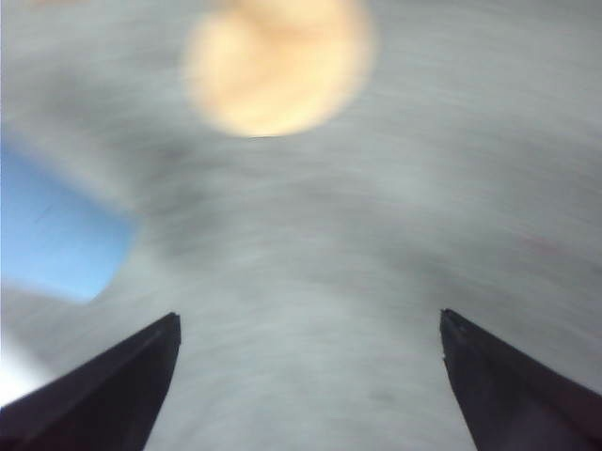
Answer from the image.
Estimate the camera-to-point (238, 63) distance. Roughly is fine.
Measured from the camera, point (238, 63) is 36 cm away.
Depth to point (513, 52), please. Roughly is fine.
Point (513, 52) sits 30 cm from the camera.
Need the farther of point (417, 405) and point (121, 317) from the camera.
Of point (417, 405) and point (121, 317), the more remote from the camera is point (121, 317).
